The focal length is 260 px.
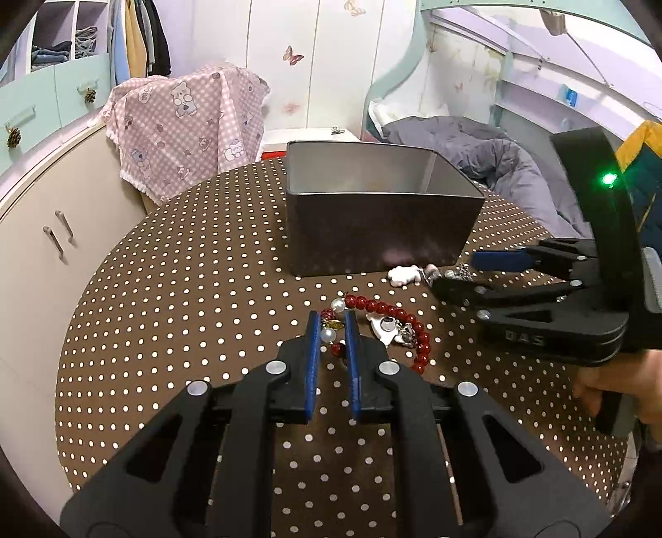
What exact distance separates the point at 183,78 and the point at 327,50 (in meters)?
0.965

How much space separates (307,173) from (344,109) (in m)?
1.530

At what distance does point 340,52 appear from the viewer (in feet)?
3.903

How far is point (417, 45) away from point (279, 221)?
5.771ft

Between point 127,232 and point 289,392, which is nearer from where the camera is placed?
point 289,392

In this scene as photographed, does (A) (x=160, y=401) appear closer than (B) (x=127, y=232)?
Yes

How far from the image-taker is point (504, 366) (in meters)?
0.133

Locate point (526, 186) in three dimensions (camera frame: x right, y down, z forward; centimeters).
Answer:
(67.6, -24.1, 67.4)

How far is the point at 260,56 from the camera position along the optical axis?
3.635ft

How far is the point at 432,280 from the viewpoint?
183 millimetres

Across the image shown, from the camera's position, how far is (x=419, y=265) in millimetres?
194

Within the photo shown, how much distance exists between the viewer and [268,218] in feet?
0.758

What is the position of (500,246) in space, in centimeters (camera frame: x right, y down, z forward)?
(18.0, -1.0, 23.1)

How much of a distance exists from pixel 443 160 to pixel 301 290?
171mm

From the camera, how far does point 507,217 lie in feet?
0.927

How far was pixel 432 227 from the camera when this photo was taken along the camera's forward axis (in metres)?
0.169

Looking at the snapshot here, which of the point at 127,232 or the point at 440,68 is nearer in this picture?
the point at 127,232

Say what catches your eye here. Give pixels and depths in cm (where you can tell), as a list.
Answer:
- white charm (402, 274): 18.1 cm
- pink checked cloth (186, 124): 69.5 cm
- grey metal box (372, 224): 15.9 cm
- grey duvet (497, 162): 90.1 cm
- red bead bracelet (397, 313)
- brown polka-dot tablecloth (186, 290): 16.3 cm
